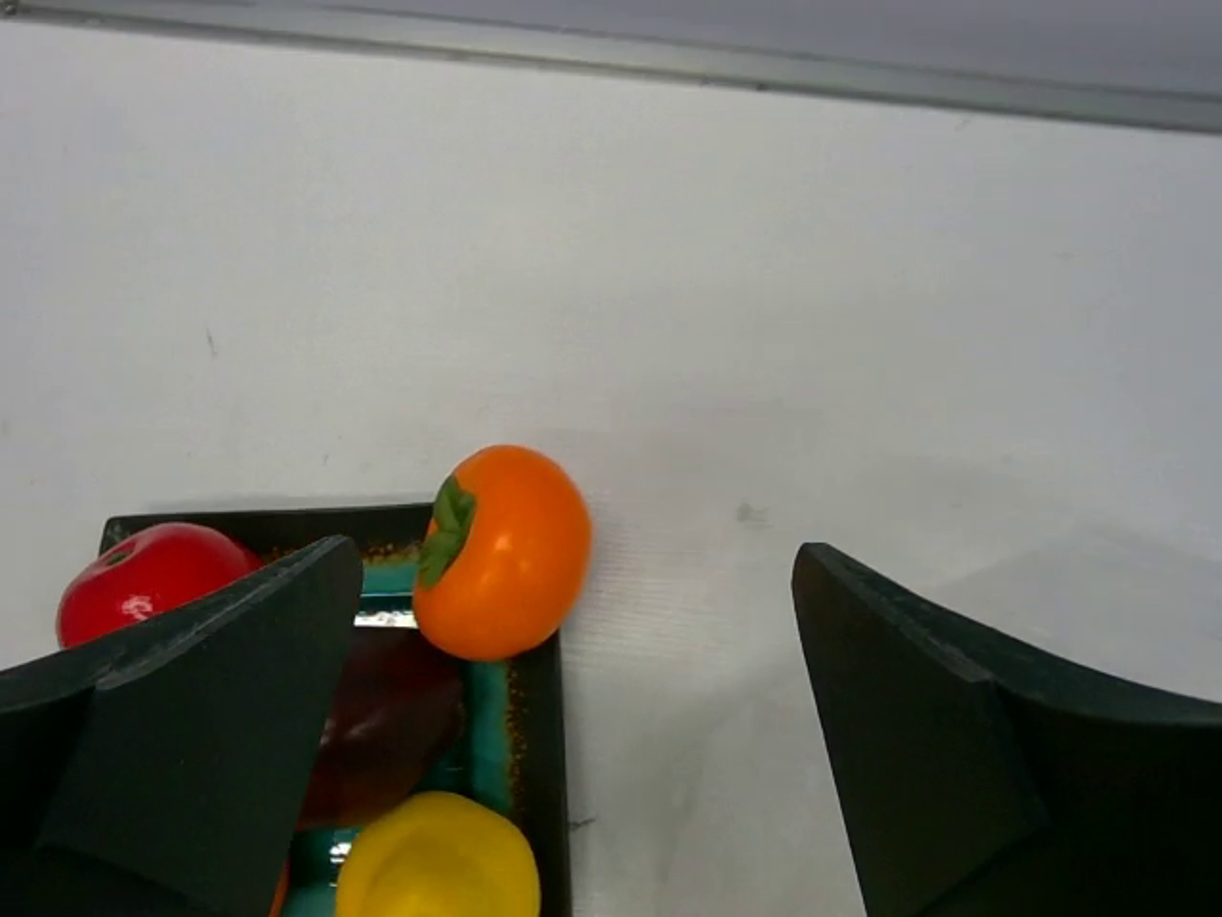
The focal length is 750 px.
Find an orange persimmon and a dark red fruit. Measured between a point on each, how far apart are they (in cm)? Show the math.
Orange persimmon: pixel (503, 551), depth ~ 28.1 cm
Dark red fruit: pixel (394, 707), depth ~ 29.2 cm
Difference in the image plane ~ 7.7 cm
Depth difference = 29.2 - 28.1 = 1.1 cm
Distance = sqrt(difference in the image plane**2 + depth difference**2) = sqrt(7.7**2 + 1.1**2) = 7.8 cm
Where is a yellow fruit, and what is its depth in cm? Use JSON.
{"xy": [440, 858], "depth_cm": 27.1}
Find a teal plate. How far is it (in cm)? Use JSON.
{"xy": [545, 765], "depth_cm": 33.0}
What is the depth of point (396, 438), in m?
0.387
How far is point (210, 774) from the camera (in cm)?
9.4
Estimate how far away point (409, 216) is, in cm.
42.1
